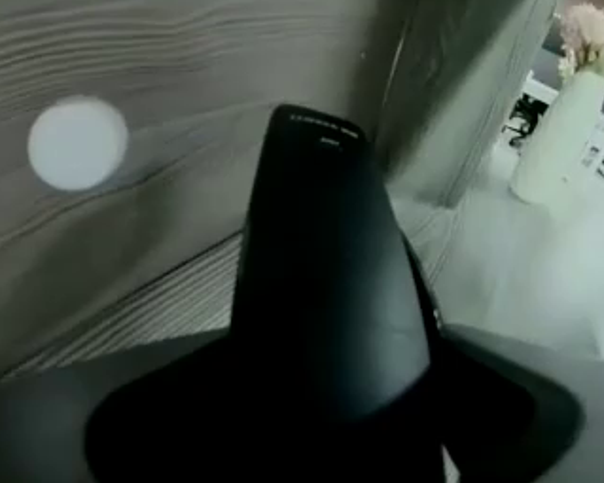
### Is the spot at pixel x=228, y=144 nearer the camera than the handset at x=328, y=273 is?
no

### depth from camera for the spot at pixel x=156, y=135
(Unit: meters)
around 0.146m

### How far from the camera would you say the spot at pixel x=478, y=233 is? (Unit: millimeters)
around 283mm

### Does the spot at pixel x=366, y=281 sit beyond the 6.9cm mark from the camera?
yes

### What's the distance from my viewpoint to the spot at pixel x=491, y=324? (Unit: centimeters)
around 20.7cm

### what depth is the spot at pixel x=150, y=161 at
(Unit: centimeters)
around 15.4cm

